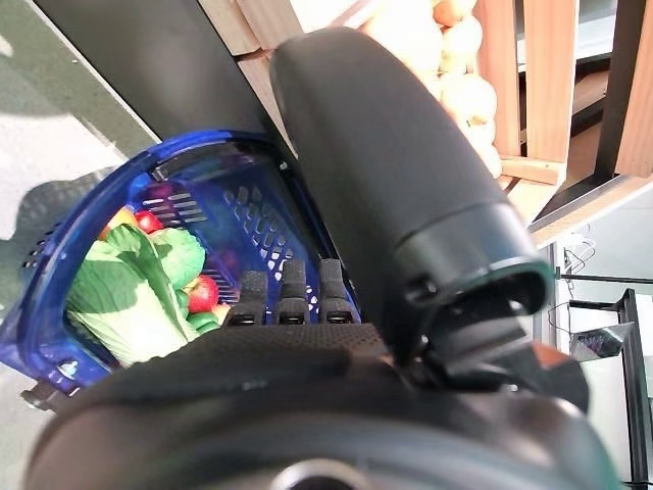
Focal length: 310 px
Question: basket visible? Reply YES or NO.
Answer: YES

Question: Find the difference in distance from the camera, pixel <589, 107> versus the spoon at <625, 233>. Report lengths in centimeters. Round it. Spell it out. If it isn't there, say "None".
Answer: None

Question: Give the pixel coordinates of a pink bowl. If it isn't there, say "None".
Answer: None

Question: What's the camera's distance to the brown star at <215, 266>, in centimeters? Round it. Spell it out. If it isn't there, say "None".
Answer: None

